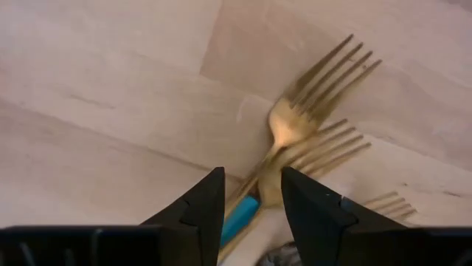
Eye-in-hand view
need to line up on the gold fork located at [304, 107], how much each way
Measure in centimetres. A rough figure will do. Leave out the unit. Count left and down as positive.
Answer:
[-3, -2]
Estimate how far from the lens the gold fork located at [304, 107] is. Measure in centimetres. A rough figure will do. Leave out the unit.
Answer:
13
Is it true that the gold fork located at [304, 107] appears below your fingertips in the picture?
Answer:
no
